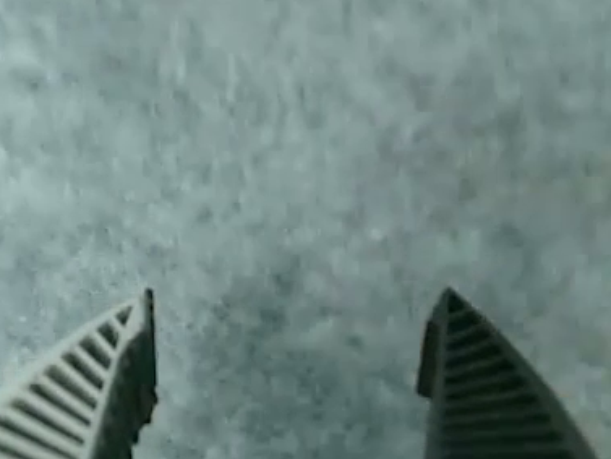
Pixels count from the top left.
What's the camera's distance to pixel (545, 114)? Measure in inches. 7.5 in.
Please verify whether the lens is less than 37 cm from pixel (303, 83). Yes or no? Yes.
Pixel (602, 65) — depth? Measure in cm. 19.5 cm.
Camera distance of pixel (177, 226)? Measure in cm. 17.3 cm.
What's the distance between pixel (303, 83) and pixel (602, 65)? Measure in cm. 7.7 cm.
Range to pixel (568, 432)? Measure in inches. 3.8 in.
